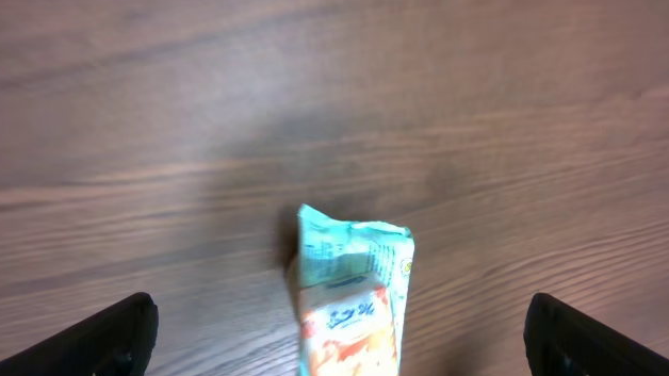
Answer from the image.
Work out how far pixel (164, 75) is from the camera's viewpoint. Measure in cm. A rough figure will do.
about 28 centimeters
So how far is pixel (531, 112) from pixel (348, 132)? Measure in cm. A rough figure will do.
about 21 centimeters
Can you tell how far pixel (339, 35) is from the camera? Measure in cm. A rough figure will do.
about 31 centimeters
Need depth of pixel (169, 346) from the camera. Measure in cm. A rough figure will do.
about 30 centimeters
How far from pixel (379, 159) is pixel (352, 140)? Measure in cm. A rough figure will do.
about 3 centimeters
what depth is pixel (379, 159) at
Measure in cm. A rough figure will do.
about 33 centimeters
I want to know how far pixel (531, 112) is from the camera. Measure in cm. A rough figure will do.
about 37 centimeters
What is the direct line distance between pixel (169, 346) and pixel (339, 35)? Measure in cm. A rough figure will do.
about 31 centimeters
